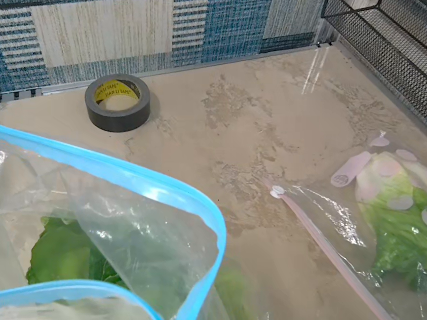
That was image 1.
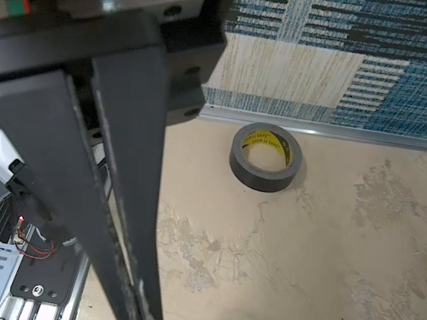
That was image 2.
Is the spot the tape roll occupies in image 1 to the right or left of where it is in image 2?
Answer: left
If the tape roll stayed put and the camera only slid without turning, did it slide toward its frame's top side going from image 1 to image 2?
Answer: yes
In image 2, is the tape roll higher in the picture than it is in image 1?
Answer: no
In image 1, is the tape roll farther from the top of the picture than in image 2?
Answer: no
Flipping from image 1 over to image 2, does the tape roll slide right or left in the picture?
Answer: right
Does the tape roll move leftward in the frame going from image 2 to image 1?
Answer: yes
